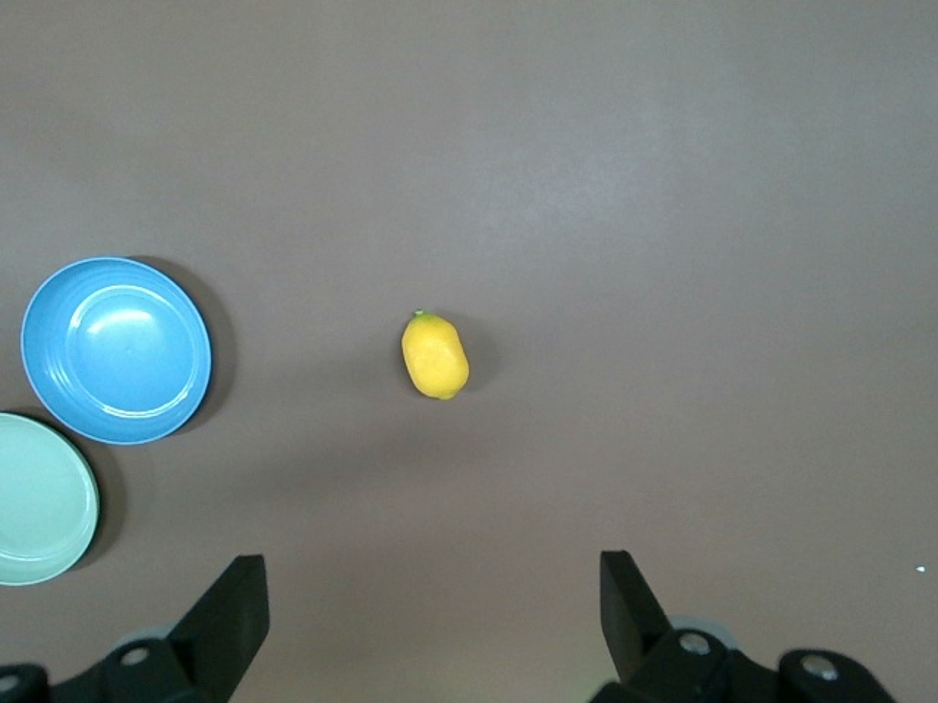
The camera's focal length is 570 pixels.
If a lid made to fit the lemon at (434, 358) were put over the blue plate at (115, 337), would it be too small?
=> Yes
If the image were mistakenly rotated 180 degrees, which side of centre would the mint-green plate at (47, 482) land on, left or right?
=> Right
If a lid made to fit the blue plate at (115, 337) were put over the lemon at (434, 358), would it be too small?
=> No
